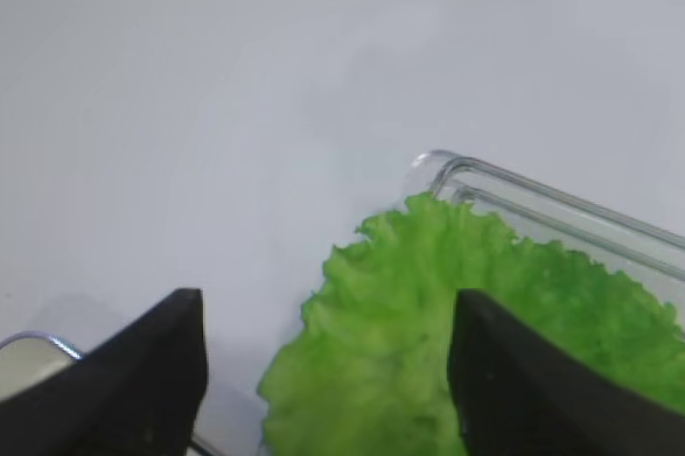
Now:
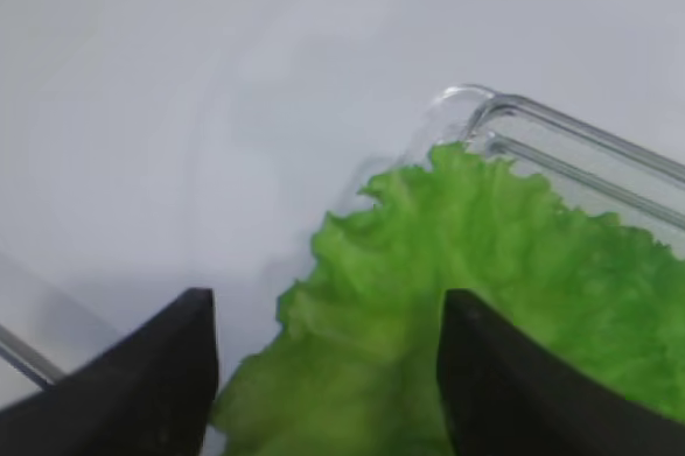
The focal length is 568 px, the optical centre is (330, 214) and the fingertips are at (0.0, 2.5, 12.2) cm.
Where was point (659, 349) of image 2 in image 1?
[596, 342]
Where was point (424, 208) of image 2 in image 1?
[404, 240]
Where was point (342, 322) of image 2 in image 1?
[347, 323]
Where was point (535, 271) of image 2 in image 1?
[496, 285]
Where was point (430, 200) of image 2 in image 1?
[408, 234]
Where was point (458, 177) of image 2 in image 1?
[429, 217]
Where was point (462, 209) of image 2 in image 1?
[434, 240]
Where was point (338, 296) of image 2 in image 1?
[343, 304]
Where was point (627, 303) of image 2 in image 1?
[572, 309]
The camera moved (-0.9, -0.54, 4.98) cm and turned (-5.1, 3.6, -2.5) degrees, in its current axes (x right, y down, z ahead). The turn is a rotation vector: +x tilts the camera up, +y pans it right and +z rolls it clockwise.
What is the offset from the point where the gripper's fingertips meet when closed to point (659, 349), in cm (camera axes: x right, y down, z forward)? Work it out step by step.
In image 1: (596, 342)
Lens distortion: small
Corrected for the turn = (596, 342) rotated by (5.1, -3.6, 2.5) degrees = (545, 297)
Parallax in x = 545 - 659 = -114 px
Pixels from centre = 545 - 330 = 215 px
Depth = (focal length * move right - pixels from centre * move ahead) / parallax = (568 * (-0.9) - 215 * 4.98) / (-114) = (-511.2 - 1070.7) / (-114) = -1581.9 / (-114) = 13.9 cm
Right of the camera = (x - centre x) * depth / focal length = (659 - 330) * 13.9 / 568 = 8.1 cm
Down from the camera = (y - centre y) * depth / focal length = (349 - 214) * 13.9 / 568 = 3.3 cm
From the fingertips = (right, down, depth) - fingertips = (8.1, 3.3, 13.9) - (0.0, 2.5, 12.2) = (8.1, 0.8, 1.7) cm
Would the fingertips close on that exact spot? no
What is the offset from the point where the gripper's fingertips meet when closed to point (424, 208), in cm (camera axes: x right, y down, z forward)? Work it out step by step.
In image 1: (404, 240)
Lens distortion: small
Corrected for the turn = (404, 240) rotated by (5.1, -3.6, 2.5) degrees = (368, 192)
Parallax in x = 368 - 424 = -56 px
Pixels from centre = 368 - 330 = 38 px
Depth = (focal length * move right - pixels from centre * move ahead) / parallax = (568 * (-0.9) - 38 * 4.98) / (-56) = (-511.2 - 189.24) / (-56) = -700.44 / (-56) = 12.5 cm
Right of the camera = (x - centre x) * depth / focal length = (424 - 330) * 12.5 / 568 = 2.1 cm
Down from the camera = (y - centre y) * depth / focal length = (208 - 214) * 12.5 / 568 = -0.1 cm
From the fingertips = (right, down, depth) - fingertips = (2.1, -0.1, 12.5) - (0.0, 2.5, 12.2) = (2.1, -2.6, 0.3) cm
Would the fingertips close on that exact spot? no
